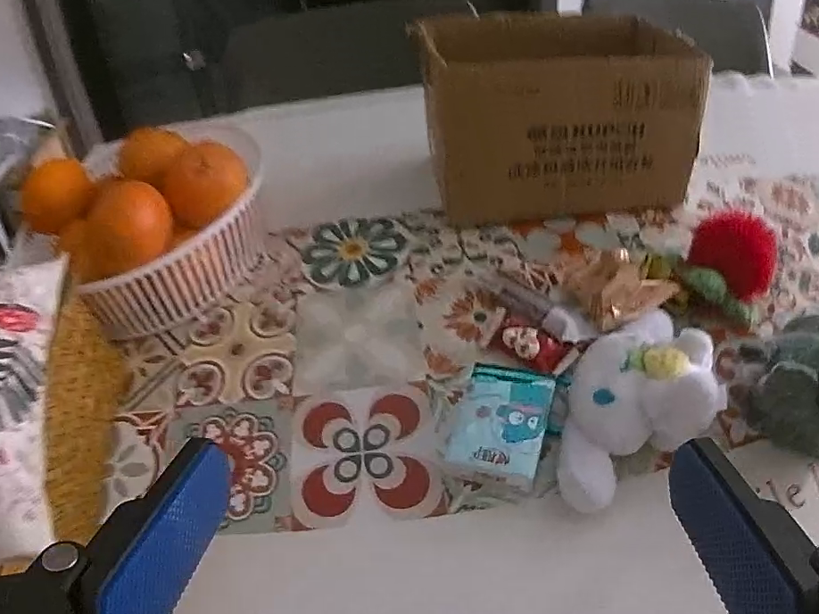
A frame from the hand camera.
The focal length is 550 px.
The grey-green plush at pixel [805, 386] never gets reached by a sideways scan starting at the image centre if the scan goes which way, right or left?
left
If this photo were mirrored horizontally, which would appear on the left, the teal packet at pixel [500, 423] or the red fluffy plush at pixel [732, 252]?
the red fluffy plush
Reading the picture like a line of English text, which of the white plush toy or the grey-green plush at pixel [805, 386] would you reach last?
the grey-green plush
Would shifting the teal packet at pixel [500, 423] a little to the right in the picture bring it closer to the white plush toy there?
yes
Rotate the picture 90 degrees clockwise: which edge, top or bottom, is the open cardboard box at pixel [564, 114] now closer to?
bottom
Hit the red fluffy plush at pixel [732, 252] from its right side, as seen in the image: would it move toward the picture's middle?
yes
